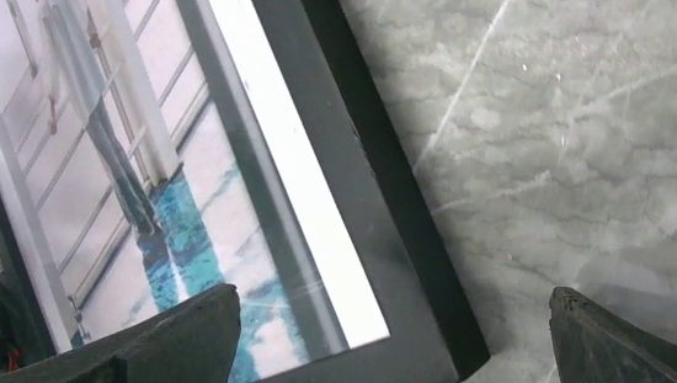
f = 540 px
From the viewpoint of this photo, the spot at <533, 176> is 6.1 inches away.
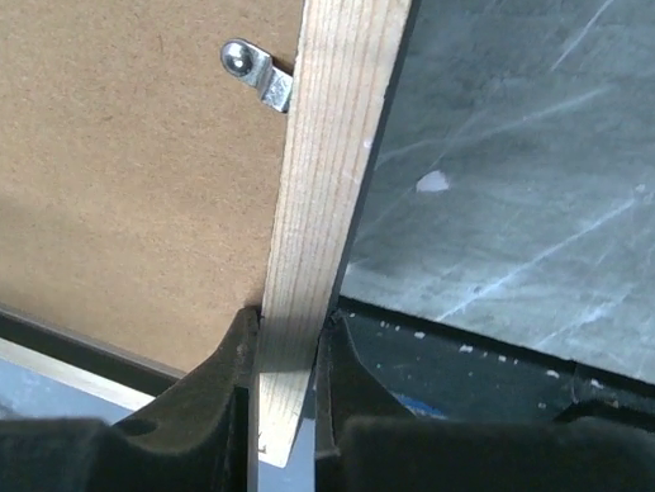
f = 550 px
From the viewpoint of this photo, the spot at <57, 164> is 5.6 inches away.
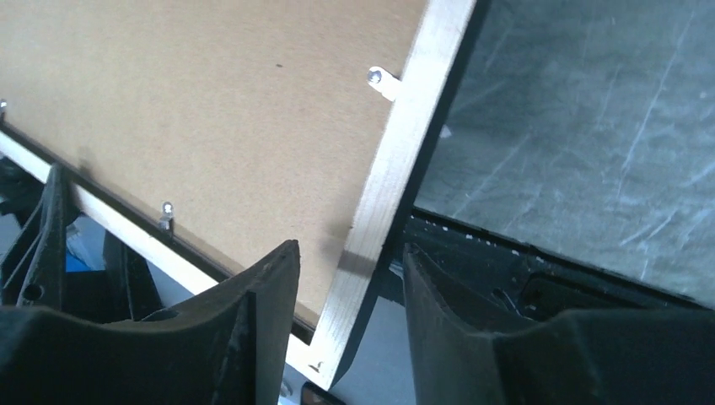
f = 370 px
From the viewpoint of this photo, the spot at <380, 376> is 18.9 inches away.
